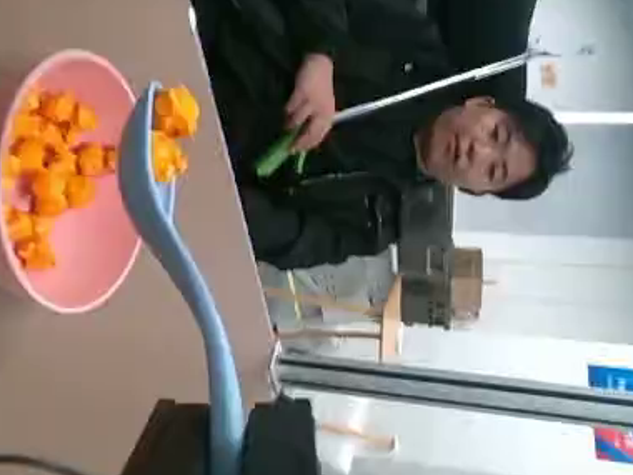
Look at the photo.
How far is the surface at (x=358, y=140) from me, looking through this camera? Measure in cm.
122.7

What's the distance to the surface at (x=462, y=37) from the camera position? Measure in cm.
133.4

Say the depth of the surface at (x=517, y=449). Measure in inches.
143.7

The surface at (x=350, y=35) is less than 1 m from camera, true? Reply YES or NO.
NO

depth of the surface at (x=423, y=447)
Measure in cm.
373.6

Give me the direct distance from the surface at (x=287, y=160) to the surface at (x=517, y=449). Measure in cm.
304.2

